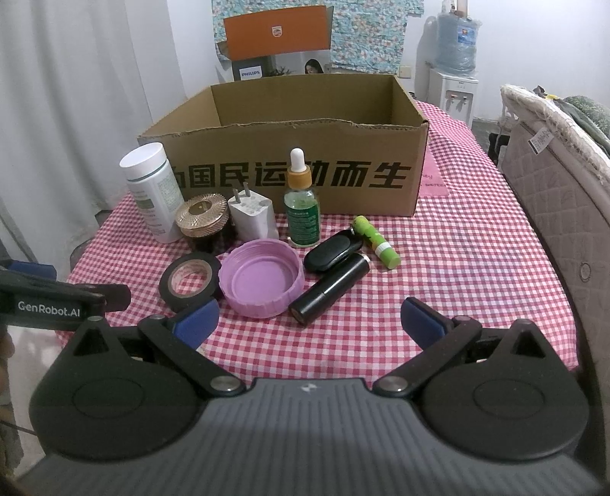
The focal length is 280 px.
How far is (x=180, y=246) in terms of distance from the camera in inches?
11.62

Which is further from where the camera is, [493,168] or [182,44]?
[182,44]

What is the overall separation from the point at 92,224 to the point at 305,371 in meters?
1.380

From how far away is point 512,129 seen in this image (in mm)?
599

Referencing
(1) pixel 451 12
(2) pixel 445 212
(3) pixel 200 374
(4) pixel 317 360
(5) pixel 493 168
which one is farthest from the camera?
(1) pixel 451 12

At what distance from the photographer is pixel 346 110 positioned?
414mm

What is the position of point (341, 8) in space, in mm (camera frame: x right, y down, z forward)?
(164, -1365, 1263)

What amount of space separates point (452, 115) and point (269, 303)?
1.742 meters

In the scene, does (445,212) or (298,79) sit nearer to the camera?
(445,212)

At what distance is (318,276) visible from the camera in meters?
0.259

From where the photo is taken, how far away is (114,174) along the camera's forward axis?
1.179 metres

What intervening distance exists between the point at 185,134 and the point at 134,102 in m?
1.398

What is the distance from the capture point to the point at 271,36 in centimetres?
92.5

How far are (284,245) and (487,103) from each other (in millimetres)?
1947

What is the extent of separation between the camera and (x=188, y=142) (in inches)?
10.30

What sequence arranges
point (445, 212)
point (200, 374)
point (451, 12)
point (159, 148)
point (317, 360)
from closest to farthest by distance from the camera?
point (200, 374) → point (317, 360) → point (159, 148) → point (445, 212) → point (451, 12)

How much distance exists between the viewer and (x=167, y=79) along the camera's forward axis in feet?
4.158

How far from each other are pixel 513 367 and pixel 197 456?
72 millimetres

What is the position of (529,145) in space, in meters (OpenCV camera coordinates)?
(0.522, -0.239, 0.528)

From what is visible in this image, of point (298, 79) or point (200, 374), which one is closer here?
point (200, 374)

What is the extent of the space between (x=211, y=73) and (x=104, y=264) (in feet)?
5.546

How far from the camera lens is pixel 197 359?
2.59 inches

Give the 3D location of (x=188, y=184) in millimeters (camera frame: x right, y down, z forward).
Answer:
(-140, -68, 302)
